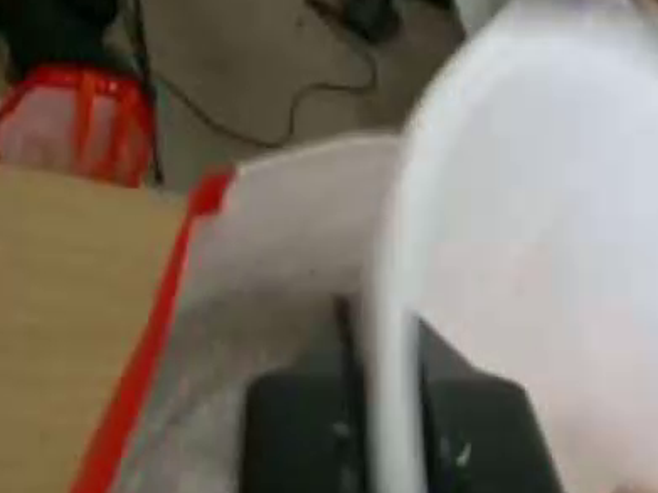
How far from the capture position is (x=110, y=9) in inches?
80.11

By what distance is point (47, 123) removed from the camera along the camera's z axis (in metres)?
1.45

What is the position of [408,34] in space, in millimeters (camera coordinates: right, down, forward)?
(282, -562, 3021)

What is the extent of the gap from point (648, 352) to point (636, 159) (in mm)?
43

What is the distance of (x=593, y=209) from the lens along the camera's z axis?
0.684 feet

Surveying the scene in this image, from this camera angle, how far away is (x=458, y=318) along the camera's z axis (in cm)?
20.0

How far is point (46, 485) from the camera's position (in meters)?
0.43

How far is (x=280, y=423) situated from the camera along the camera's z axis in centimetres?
11.6

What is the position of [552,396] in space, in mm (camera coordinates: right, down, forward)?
(60, 30, 220)

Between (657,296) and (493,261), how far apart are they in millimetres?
51

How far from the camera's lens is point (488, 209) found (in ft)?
0.63

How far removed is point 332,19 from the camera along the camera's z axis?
283.2 centimetres

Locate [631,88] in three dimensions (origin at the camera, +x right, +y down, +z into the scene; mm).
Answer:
(71, -27, 197)

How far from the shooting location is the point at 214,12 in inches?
98.89
